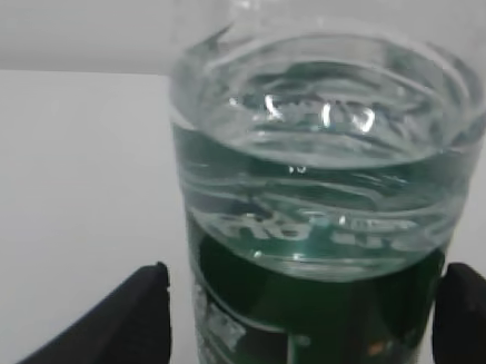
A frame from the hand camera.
is the bottle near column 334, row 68 on the gripper's right side
A) Yes
B) No
A
So how far away from us is the bottle in this picture?
A) 681mm
B) 340mm
C) 1362mm
D) 170mm
B
